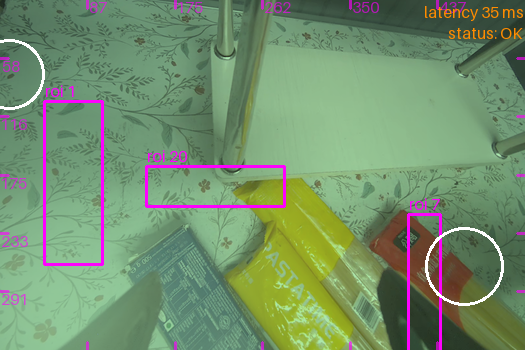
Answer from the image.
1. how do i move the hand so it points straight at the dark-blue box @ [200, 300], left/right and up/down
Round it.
It needs 7 centimeters to the left and 15 centimeters down.
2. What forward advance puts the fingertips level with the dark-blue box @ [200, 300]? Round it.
Roughly 9 centimeters.
